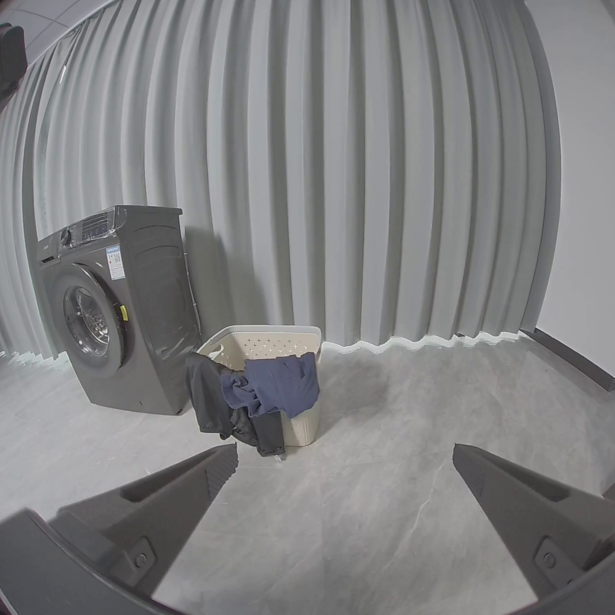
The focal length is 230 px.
Could a parallel gripper set to 20cm close around the blue garment located at (281, 384)? Yes
How far does the grey washing machine located at (129, 274) lie from the point of view of this shot? 60.0cm
Using depth, how far is the beige laundry basket located at (230, 345) from the grey washing machine located at (129, 274)? 44.7cm
